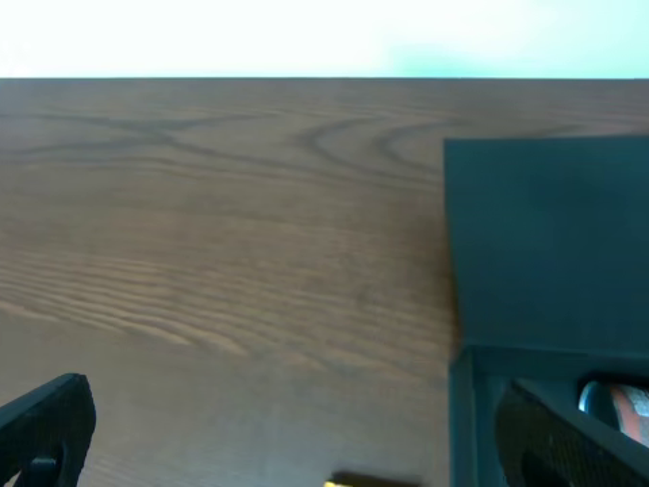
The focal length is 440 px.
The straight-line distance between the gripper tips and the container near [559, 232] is 0.381 meters.
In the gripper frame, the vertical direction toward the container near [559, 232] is down.
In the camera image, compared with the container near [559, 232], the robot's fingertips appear lower.
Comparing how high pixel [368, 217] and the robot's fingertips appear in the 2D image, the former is higher.
